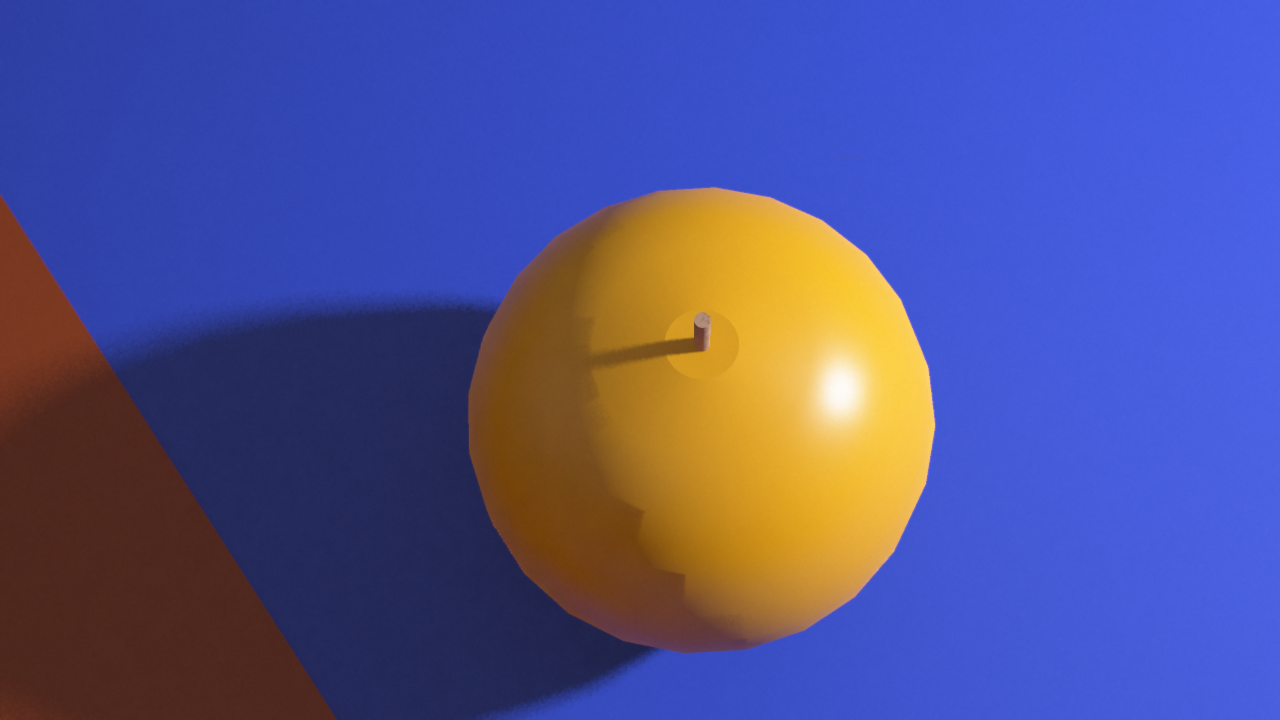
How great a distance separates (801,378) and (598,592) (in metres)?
0.048

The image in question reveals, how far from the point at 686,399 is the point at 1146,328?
125mm

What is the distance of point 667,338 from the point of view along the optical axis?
0.874ft

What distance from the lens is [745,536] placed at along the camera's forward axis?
0.265 metres

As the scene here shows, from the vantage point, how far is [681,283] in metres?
0.271

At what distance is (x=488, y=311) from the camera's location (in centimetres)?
34.9

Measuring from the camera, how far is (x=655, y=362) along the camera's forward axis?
0.871 feet

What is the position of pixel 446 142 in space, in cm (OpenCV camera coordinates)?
(-4.1, -4.6, 36.2)

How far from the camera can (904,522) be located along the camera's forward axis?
11.28 inches

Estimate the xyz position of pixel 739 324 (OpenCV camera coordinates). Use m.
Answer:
(0.015, -0.006, 0.267)

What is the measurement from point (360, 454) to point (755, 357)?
10.5 cm

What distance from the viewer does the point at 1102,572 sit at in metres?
0.327

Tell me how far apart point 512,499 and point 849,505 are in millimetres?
54

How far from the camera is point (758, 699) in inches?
12.62

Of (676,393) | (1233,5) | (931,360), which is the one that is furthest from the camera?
(1233,5)

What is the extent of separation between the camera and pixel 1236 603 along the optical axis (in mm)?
325

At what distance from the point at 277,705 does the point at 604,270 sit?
111mm

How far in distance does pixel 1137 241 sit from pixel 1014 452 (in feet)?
0.174

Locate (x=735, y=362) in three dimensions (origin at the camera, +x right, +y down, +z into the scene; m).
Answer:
(0.015, 0.000, 0.265)

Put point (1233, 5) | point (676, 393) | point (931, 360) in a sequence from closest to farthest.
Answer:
point (676, 393), point (931, 360), point (1233, 5)

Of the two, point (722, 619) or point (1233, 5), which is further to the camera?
point (1233, 5)

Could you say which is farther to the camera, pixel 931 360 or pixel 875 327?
pixel 931 360
